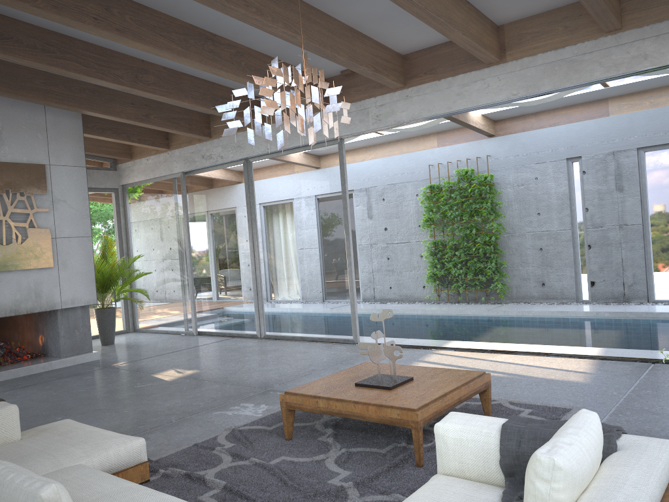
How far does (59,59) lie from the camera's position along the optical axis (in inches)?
236

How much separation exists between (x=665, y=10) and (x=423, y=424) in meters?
4.36

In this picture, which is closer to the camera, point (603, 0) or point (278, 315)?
point (603, 0)

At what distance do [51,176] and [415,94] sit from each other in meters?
4.85

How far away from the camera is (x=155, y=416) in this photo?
4.96 meters

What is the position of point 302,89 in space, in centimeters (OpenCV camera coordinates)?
(-18, -91, 326)

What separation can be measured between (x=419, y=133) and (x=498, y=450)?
9.70m

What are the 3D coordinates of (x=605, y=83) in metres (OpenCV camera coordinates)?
(4.11, -2.54, 8.79)

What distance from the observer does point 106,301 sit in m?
10.5

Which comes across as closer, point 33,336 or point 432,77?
point 432,77

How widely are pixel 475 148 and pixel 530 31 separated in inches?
198

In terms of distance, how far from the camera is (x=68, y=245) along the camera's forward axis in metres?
7.79

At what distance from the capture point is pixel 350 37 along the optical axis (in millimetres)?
6032

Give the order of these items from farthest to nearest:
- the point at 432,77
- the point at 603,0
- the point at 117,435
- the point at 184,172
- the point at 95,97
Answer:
1. the point at 184,172
2. the point at 95,97
3. the point at 432,77
4. the point at 603,0
5. the point at 117,435

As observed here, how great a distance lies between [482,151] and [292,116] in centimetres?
828

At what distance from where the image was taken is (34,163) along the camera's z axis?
7464 millimetres

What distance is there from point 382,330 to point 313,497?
19.8 ft

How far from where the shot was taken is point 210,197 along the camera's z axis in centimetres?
939

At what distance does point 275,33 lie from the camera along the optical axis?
17.3 ft

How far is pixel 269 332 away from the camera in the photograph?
8.74m

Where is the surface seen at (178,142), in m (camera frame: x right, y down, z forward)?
(-2.57, -1.78, 9.56)

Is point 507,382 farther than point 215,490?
Yes

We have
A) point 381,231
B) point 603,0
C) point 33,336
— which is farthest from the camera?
point 381,231
